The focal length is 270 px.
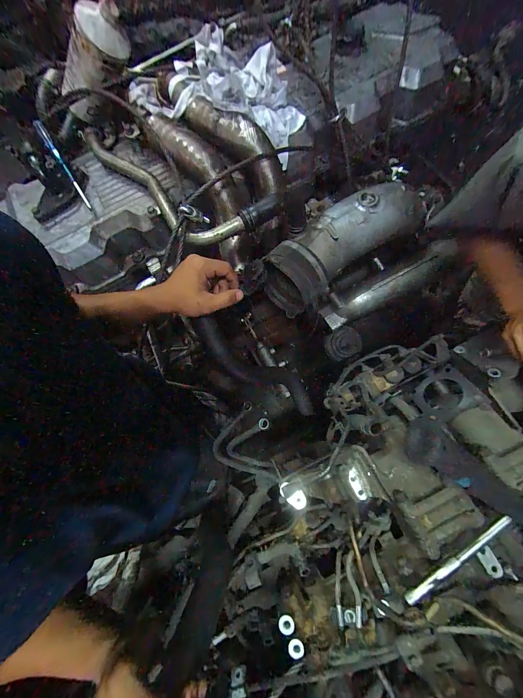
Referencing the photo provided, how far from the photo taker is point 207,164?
454 millimetres

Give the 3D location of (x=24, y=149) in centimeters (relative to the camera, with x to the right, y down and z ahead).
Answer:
(-45.0, -37.8, 50.7)

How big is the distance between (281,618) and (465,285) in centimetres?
81.5

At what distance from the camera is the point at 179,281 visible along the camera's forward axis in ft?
1.203

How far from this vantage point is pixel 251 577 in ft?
1.365

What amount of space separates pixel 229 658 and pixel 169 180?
0.842 metres

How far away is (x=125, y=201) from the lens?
0.528m

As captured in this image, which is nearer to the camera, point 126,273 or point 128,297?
point 128,297

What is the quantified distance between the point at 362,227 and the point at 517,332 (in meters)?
0.321

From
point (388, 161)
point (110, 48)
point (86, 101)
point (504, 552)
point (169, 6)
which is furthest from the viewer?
point (169, 6)

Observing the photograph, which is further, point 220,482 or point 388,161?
point 388,161

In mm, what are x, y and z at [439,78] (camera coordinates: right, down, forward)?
(403, -611, 603)

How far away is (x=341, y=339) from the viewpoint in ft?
2.573

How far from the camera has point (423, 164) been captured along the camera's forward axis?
0.746 meters

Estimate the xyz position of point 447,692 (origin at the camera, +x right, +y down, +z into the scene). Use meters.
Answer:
(0.253, 0.469, 0.365)

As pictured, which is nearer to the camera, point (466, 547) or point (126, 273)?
point (466, 547)

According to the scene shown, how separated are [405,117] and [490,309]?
52.0 cm

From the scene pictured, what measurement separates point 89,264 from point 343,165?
0.608 metres

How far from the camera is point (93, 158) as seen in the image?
578 millimetres

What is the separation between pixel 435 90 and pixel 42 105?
2.923 feet

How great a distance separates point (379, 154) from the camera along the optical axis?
67.0cm

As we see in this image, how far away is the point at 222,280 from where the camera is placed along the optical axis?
1.320 feet

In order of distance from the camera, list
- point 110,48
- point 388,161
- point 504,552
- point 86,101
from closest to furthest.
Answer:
1. point 504,552
2. point 110,48
3. point 86,101
4. point 388,161
